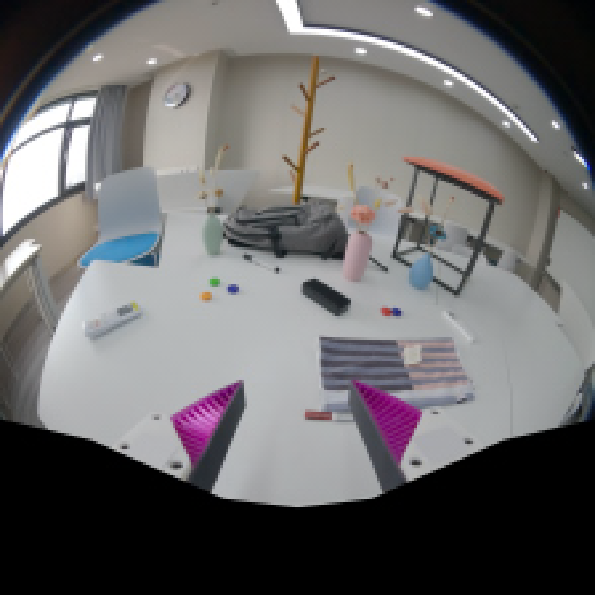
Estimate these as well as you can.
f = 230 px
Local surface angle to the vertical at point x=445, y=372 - 89 degrees
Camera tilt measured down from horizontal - 34 degrees
